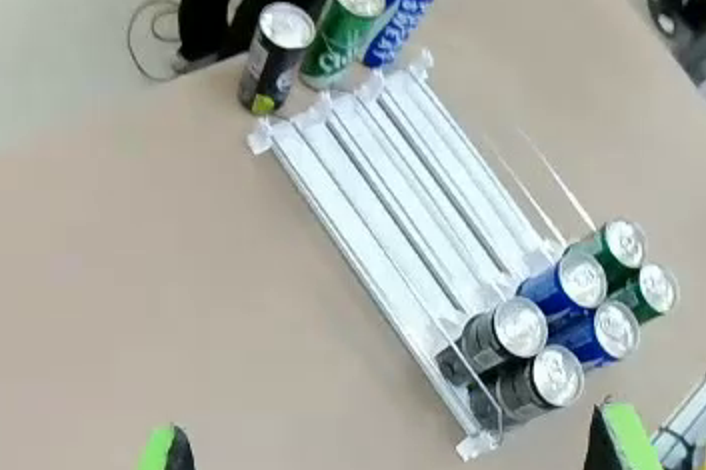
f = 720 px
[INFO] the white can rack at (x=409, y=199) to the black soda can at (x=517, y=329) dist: 21.4 cm
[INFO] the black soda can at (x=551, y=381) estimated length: 8.0 cm
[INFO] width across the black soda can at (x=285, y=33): 4.9 cm
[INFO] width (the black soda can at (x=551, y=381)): 4.4 cm
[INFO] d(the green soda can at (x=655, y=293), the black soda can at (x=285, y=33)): 42.3 cm
